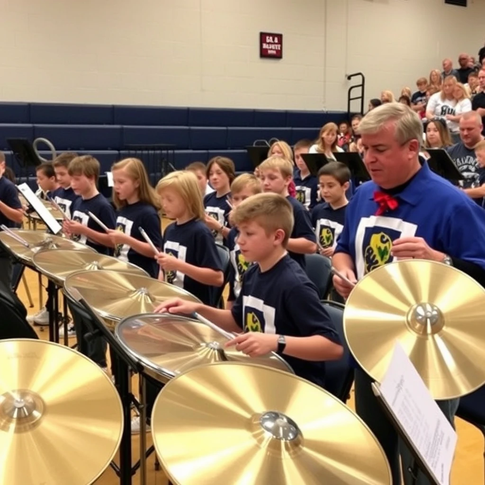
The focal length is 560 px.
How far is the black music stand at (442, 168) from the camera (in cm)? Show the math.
Opposite edges: (431, 148), (455, 184)
Actual span ≈ 30.6 cm
Span in the image = √((455 − 431)² + (184 − 148)²) = 43 px
Distance = focal length × actual span ÷ span in the image = 560 × 30.6 ÷ 43 = 398.5 cm
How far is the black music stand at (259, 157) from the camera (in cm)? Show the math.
Opposite edges: (254, 146), (254, 168)
Actual span ≈ 24.0 cm
Span in the image = 168 − 146 = 22 px
Distance = focal length × actual span ÷ span in the image = 560 × 24.0 ÷ 22 = 610.9 cm
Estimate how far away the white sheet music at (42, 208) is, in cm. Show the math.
Opposite edges: (20, 184), (59, 232)
Actual span ≈ 28.9 cm
Span in the image = √((59 − 20)² + (232 − 184)²) = 62 px
Distance = focal length × actual span ÷ span in the image = 560 × 28.9 ÷ 62 = 261.0 cm
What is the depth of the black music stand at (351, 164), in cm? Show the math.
Opposite edges: (342, 152), (367, 180)
Actual span ≈ 33.7 cm
Span in the image = √((367 − 342)² + (180 − 152)²) = 38 px
Distance = focal length × actual span ÷ span in the image = 560 × 33.7 ÷ 38 = 496.6 cm
